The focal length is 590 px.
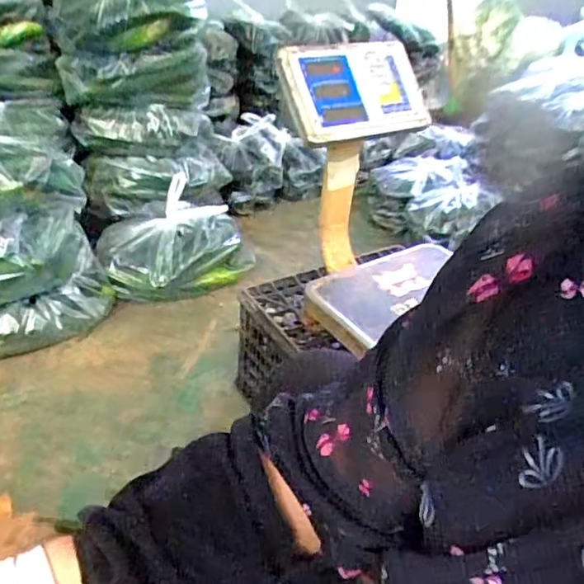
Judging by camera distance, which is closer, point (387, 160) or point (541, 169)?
point (541, 169)

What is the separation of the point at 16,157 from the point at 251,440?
940 millimetres

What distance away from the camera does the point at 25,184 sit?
1120 millimetres

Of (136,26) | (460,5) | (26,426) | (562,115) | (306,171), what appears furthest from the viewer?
(460,5)

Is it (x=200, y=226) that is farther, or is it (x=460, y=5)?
(x=460, y=5)

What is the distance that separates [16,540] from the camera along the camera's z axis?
0.911 m

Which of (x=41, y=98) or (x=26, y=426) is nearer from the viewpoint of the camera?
(x=26, y=426)

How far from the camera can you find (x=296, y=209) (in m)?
1.914

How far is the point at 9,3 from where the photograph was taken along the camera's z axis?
1243 mm

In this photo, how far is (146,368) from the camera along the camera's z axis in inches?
48.53

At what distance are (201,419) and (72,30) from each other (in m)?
0.932

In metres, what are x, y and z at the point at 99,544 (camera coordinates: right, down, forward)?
(-0.118, 0.155, 0.363)

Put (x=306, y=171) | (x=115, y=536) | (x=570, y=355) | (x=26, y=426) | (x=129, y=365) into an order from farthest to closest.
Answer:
1. (x=306, y=171)
2. (x=129, y=365)
3. (x=26, y=426)
4. (x=115, y=536)
5. (x=570, y=355)

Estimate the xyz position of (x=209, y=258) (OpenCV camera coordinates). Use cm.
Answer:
(-19.2, -7.8, 138.3)

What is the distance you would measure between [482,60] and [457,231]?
4.639 ft

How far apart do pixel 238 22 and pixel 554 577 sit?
1.977 meters

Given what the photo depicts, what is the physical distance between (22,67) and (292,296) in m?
0.830

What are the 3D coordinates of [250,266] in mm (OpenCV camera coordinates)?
(-107, -65, 1524)

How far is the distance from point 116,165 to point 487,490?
142.0cm

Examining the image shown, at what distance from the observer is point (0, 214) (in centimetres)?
113.2

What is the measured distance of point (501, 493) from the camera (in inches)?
8.54

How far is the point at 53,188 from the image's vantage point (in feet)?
3.919

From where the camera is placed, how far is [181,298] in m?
1.438
